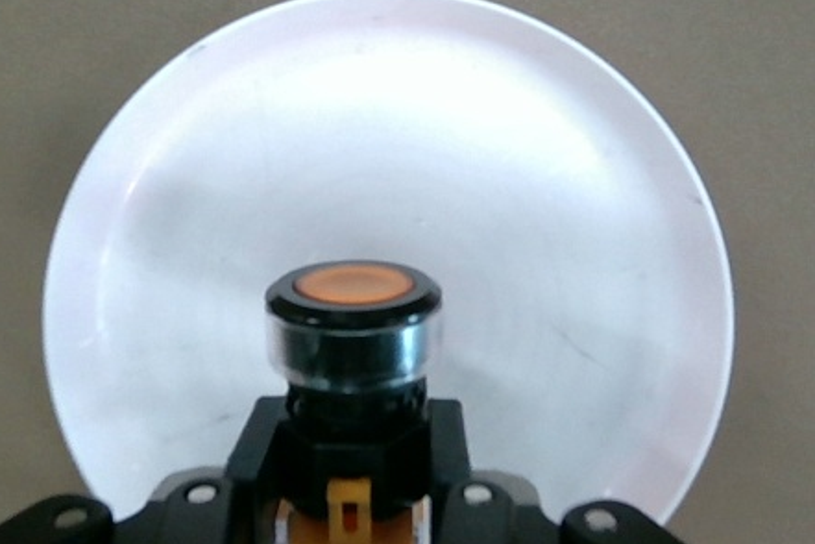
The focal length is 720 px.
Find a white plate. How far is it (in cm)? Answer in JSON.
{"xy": [427, 130], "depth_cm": 19.7}
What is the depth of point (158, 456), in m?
0.207
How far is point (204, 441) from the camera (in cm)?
20.9
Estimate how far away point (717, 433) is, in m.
0.215
